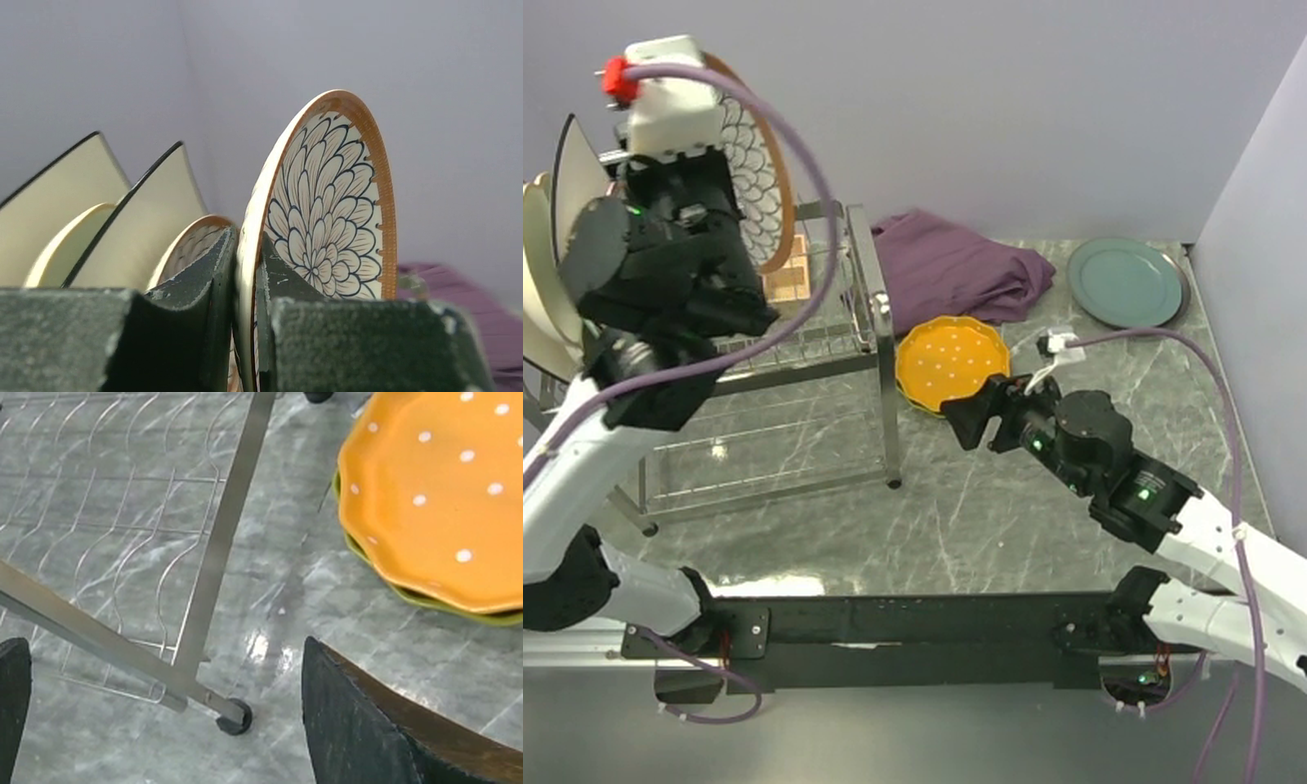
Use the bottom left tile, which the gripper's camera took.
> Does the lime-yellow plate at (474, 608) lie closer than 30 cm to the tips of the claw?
yes
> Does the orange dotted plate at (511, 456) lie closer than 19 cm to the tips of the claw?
no
